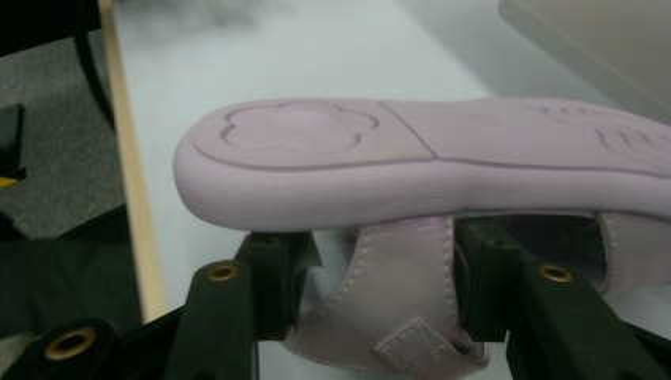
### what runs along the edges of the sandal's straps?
a line of stitching

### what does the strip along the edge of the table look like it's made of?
it looks like it's made of light wood.

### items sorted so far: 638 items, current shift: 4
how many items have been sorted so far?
638 items

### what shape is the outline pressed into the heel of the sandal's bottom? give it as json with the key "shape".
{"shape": "flower"}

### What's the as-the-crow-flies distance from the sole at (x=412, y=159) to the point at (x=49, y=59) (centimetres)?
188.4

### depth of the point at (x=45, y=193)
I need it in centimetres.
106.1

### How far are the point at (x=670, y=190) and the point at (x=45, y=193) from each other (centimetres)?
138.7

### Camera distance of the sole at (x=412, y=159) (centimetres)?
6.6

